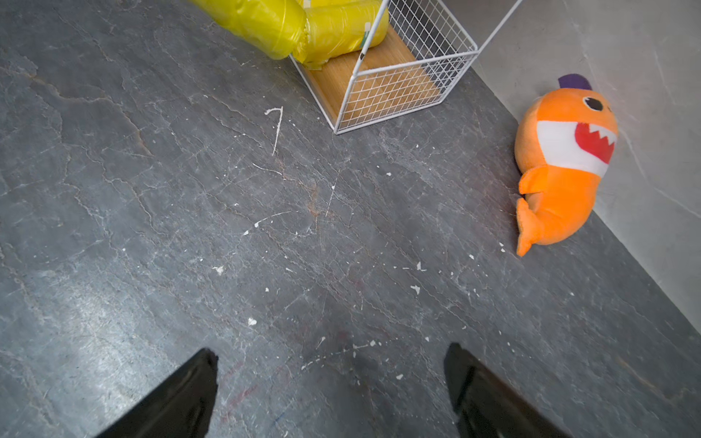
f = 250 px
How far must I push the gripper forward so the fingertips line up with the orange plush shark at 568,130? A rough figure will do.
0.26 m
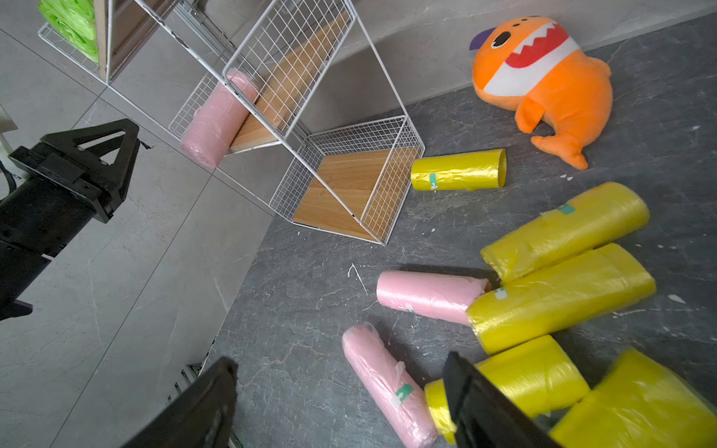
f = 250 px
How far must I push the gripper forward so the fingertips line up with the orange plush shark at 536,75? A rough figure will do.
0.31 m
